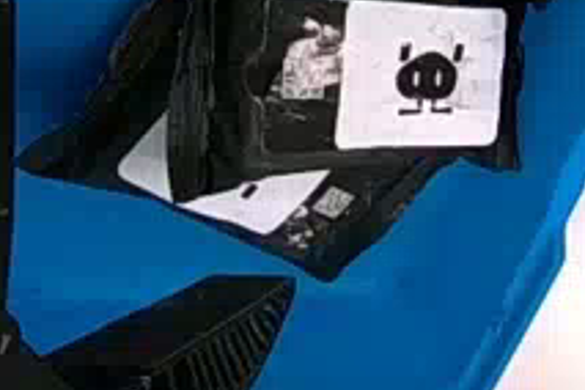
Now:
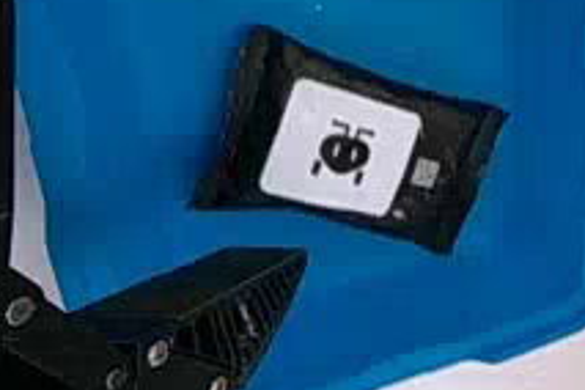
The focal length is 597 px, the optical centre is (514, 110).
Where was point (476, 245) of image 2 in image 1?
[361, 290]
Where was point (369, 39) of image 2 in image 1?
hidden
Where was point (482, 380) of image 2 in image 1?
out of view
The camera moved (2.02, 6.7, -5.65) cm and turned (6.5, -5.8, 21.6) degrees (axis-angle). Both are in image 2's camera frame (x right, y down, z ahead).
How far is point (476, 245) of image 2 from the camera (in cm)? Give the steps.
In image 1: (361, 290)
Lens distortion: small
With the camera's turn undone = (361, 290) rotated by (-6.5, 5.8, -21.6) degrees = (509, 397)
Shift in y = 397 - 245 = 152 px
Pixels from centre = 397 - 110 = 287 px
Depth = (focal length * move down - pixels from centre * move ahead) / shift = (597 * 6.7 - 287 * (-5.65)) / 152 = (3999.9 - (-1621.55)) / 152 = 5621.45 / 152 = 37.0 cm
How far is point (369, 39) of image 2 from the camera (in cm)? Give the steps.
In image 1: hidden, so can't triangulate
Depth by eye: about 30.9 cm
